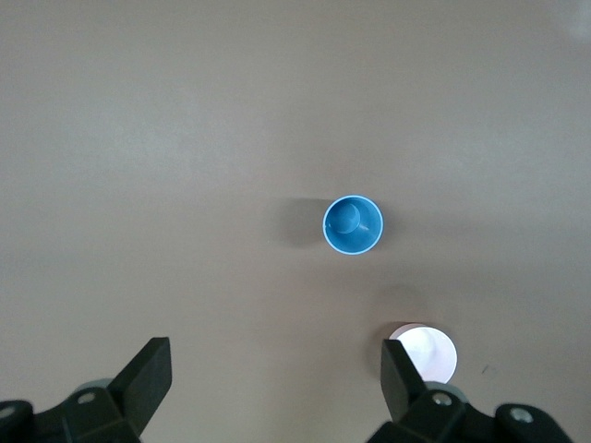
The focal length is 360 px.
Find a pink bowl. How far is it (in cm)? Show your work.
Location: (427, 352)
Edges: (408, 324), (451, 376)
Apparent span = sqrt((451 - 408)^2 + (376 - 324)^2) = 67 px
Actual span ≈ 12.2 cm
Depth = focal length * actual span / apparent span = 360 * 12.2 / 67 = 65.6 cm
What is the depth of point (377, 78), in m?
0.576
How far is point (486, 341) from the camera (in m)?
0.633
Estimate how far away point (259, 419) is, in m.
0.645
